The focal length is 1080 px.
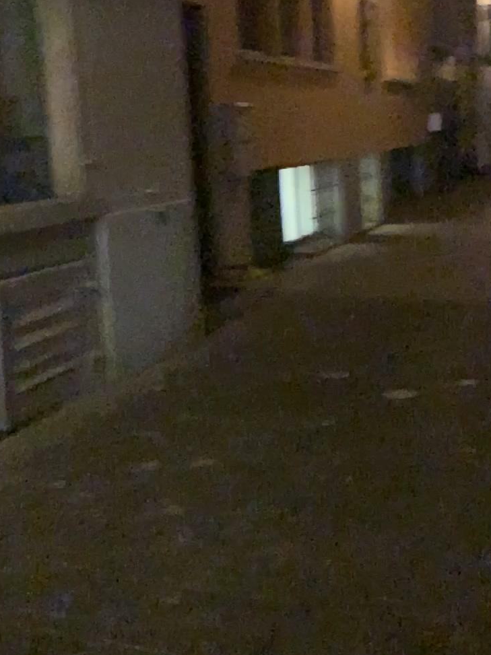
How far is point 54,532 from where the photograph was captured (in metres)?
4.11

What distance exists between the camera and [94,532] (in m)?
4.11

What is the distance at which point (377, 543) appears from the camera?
3.99 m

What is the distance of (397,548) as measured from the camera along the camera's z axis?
3.95m

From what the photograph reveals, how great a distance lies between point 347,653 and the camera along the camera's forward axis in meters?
3.21
